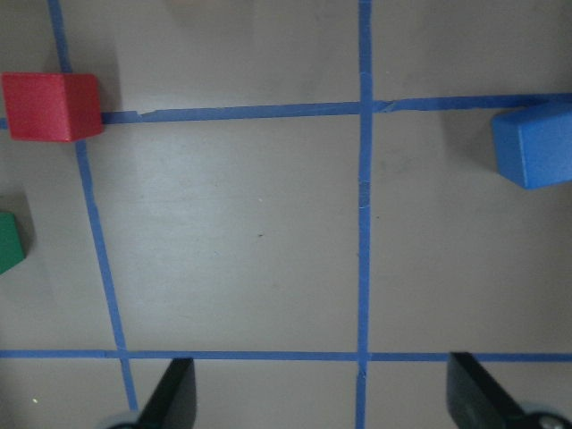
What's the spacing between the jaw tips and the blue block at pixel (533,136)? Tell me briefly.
roughly 22.9 centimetres

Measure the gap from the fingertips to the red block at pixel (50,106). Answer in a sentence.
Distance is 27.1 centimetres.

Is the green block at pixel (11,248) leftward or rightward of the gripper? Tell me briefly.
Left!

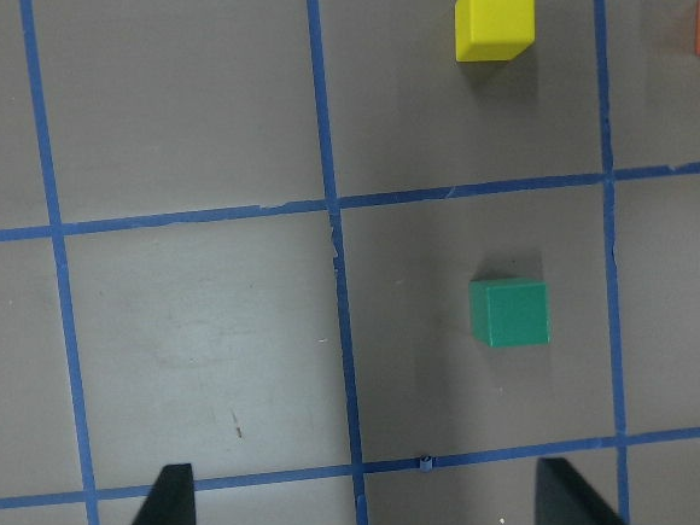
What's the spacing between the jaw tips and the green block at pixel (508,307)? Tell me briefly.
roughly 31.6 centimetres

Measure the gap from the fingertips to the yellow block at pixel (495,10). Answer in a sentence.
Distance is 38.8 centimetres.

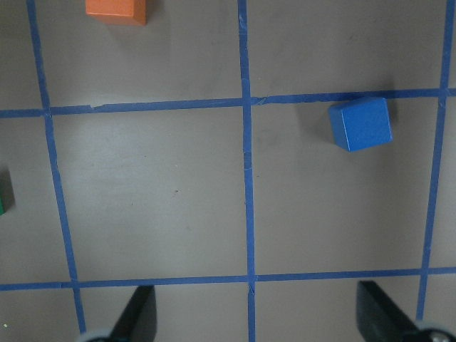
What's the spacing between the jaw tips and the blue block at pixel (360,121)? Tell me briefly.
roughly 25.7 centimetres

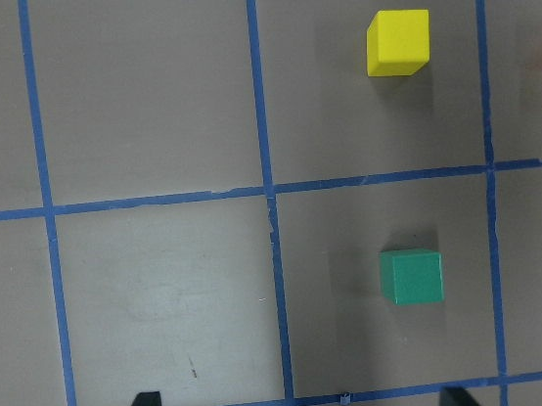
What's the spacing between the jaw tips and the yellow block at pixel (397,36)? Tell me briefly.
roughly 38.6 centimetres

